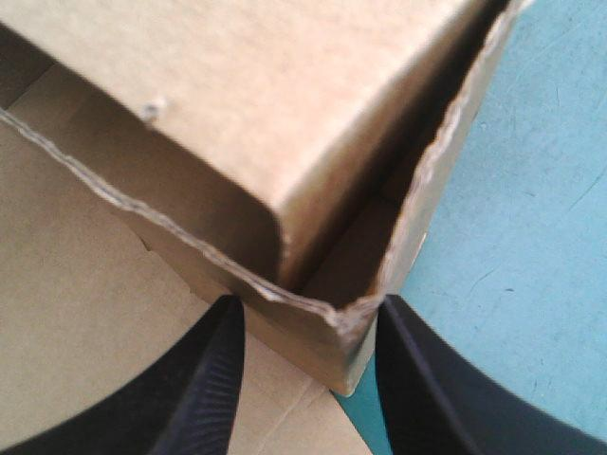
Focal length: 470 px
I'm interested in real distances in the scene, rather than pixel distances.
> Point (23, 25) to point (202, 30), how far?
32 millimetres
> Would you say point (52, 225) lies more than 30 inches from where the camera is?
No
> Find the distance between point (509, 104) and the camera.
284 millimetres
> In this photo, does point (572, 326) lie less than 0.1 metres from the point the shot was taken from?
No
